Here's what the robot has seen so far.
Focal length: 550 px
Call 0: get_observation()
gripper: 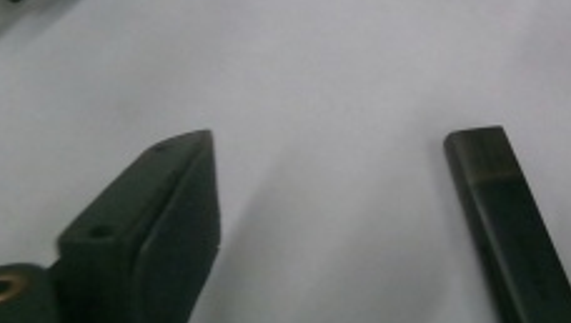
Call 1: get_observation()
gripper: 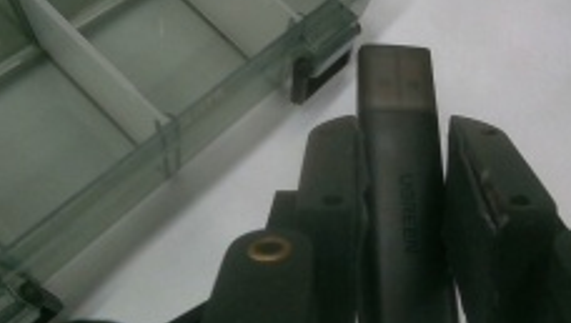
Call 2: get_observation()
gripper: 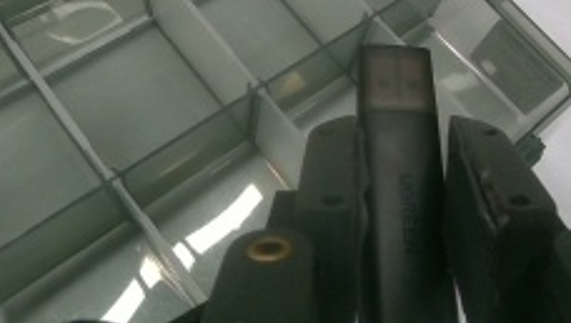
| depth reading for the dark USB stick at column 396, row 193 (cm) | 9.8 |
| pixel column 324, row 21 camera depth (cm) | 20.7 |
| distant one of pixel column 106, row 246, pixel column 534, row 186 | pixel column 106, row 246 |
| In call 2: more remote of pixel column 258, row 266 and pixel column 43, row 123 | pixel column 43, row 123 |
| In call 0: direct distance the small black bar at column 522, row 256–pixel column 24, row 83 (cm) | 12.7 |
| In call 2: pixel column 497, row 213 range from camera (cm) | 7.3 |
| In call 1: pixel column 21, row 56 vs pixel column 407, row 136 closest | pixel column 407, row 136 |
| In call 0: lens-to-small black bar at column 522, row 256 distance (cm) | 12.0 |
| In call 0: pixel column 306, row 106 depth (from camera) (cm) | 14.4 |
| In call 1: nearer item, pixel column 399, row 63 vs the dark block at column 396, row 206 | dark block at column 396, row 206 |
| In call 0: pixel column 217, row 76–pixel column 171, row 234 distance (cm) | 7.9 |
